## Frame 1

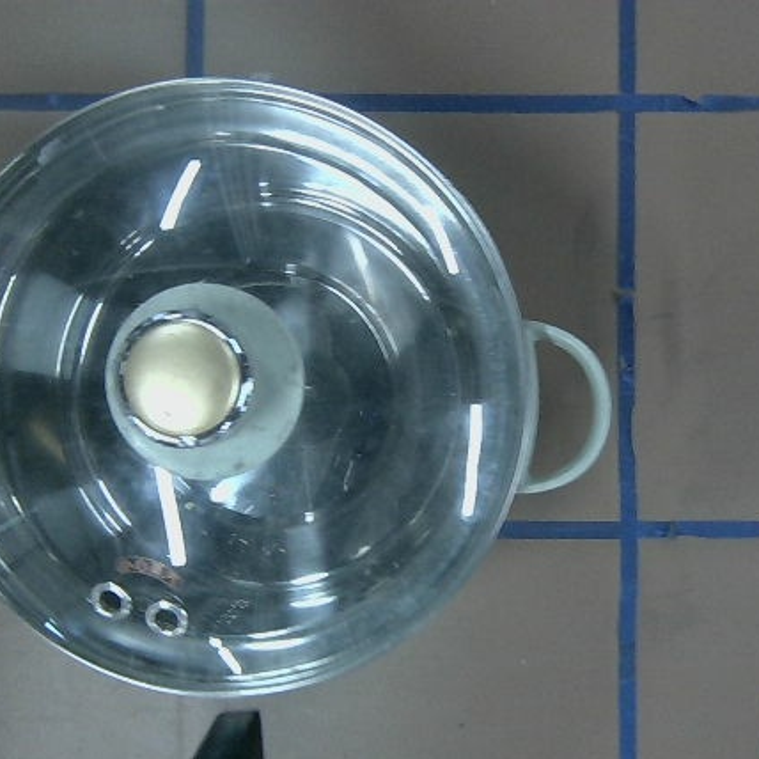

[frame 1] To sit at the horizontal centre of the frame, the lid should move right.
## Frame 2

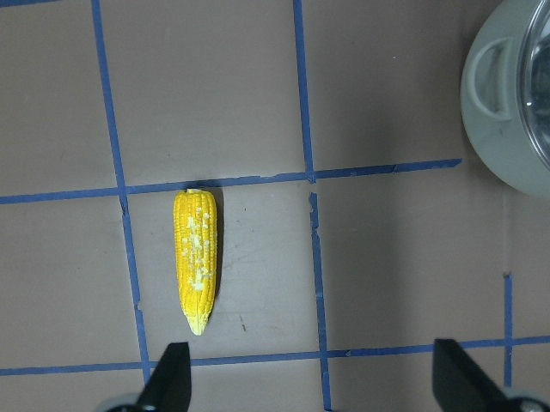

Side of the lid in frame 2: right.
